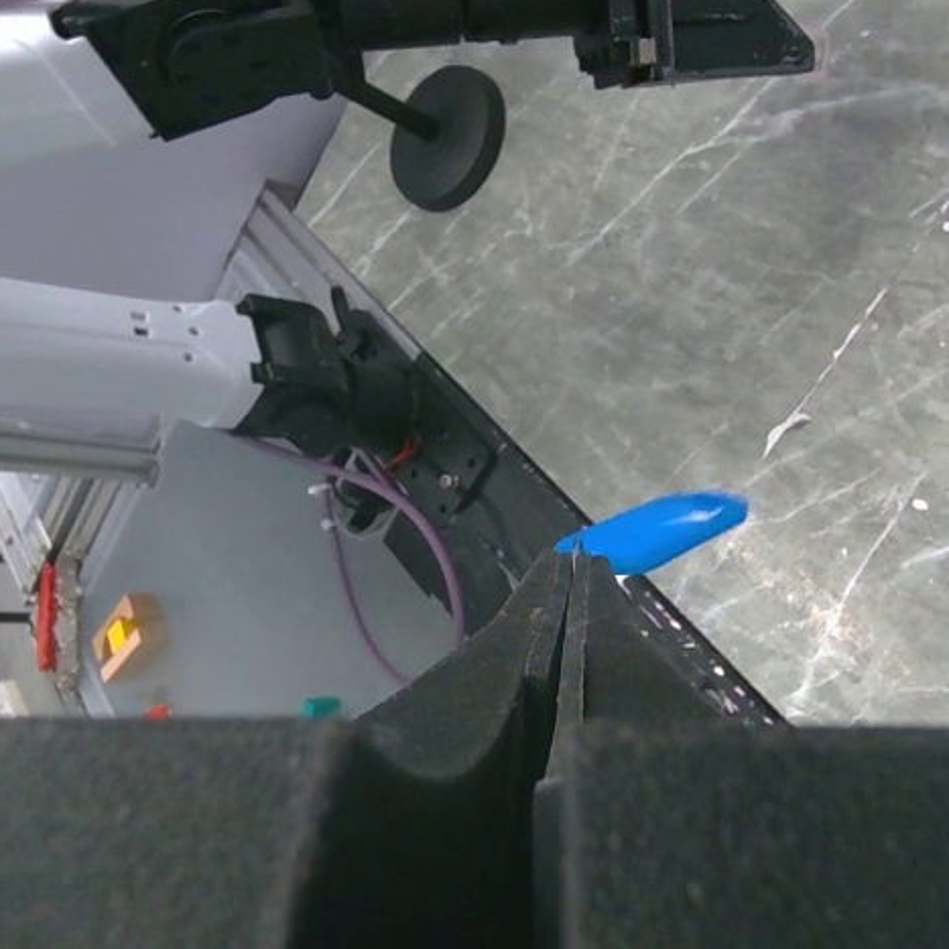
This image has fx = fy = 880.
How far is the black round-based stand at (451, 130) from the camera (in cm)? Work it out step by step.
Physical size ≈ 10.8 cm
Edge pixels: (420, 205), (478, 69)
Size in pixels = sqrt((478 - 420)^2 + (205 - 69)^2) = 148 px
Depth = focal length * physical size / size in pixels = 880 * 10.8 / 148 = 64.2 cm
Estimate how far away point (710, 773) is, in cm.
3.2
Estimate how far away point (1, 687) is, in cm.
269.4
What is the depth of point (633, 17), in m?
0.353
